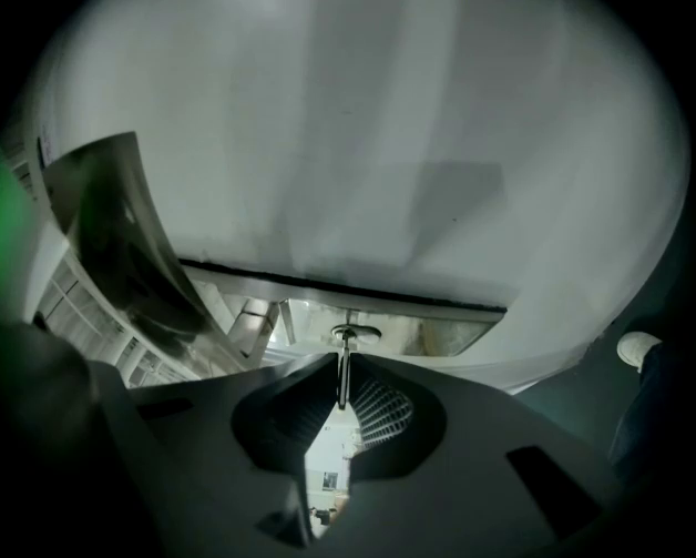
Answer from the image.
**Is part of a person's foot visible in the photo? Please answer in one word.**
Yes

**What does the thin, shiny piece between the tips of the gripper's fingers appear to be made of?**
Metal

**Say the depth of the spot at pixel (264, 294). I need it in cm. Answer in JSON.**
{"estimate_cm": 10.2}

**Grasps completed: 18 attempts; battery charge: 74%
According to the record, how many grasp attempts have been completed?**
18 attempts

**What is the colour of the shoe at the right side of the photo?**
The shoe is white.

